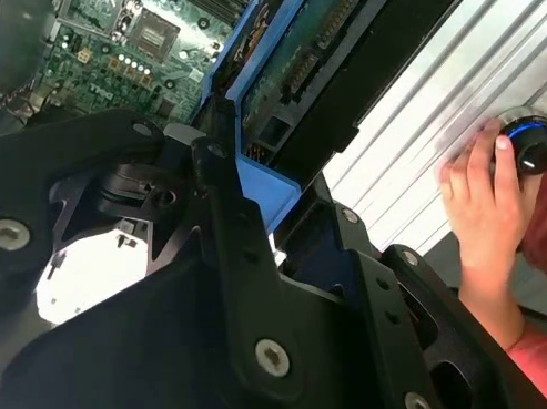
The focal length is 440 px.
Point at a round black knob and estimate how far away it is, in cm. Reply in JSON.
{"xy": [529, 145], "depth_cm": 45.7}
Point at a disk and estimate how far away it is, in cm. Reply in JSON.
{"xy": [322, 47], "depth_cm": 11.6}
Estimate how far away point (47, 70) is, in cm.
47.0
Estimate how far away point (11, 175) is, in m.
0.076
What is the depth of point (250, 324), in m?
0.066
